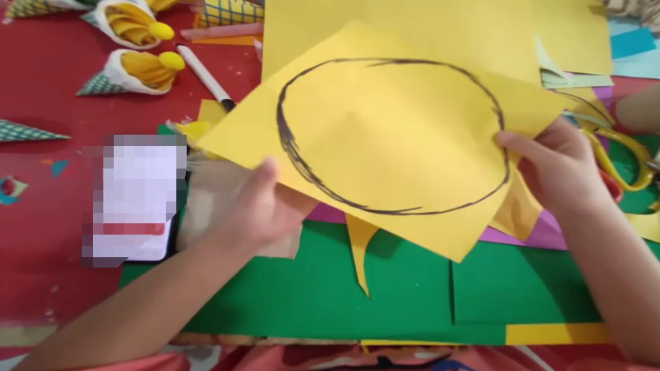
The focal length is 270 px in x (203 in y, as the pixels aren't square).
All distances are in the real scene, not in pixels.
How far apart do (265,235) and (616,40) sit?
48.0 cm

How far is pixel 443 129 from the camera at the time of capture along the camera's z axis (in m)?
0.221

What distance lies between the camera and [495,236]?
257mm

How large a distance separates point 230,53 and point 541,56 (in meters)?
0.350

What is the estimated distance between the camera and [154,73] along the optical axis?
0.944 feet

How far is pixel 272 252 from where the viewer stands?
0.934ft

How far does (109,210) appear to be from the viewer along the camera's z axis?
0.982ft

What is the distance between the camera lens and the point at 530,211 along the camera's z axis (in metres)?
0.258

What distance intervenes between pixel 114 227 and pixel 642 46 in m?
0.639

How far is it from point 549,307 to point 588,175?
18.9 centimetres

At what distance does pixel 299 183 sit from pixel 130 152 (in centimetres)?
20.0

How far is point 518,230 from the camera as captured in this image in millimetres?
256

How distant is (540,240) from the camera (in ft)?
0.832

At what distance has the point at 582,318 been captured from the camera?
0.822 ft

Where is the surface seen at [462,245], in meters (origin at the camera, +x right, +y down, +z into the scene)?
(0.102, 0.061, 0.199)

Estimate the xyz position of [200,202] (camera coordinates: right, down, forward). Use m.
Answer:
(-0.127, 0.022, 0.297)

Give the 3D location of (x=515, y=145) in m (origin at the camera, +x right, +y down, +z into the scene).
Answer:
(0.158, -0.045, 0.209)
